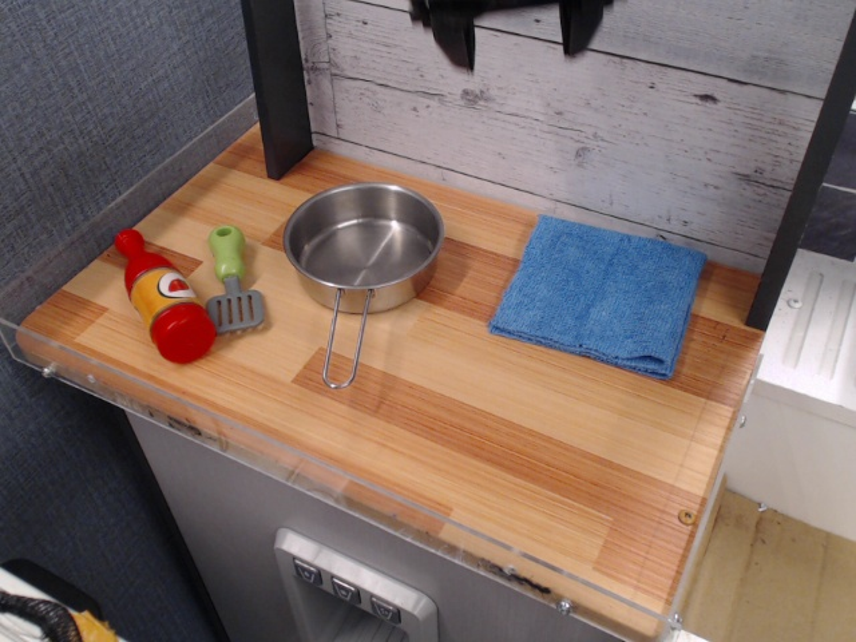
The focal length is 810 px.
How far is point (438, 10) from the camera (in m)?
0.380
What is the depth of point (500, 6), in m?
0.383
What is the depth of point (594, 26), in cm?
38.8
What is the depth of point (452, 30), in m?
0.384
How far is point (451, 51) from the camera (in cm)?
40.5
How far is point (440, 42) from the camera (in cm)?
39.4
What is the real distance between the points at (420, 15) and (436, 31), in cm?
1.2
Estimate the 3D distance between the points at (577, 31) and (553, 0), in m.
0.020
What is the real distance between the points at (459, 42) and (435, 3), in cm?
2.5
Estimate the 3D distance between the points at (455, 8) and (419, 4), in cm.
1.7
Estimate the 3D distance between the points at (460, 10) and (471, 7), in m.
0.005
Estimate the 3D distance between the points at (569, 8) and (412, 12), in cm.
7.3
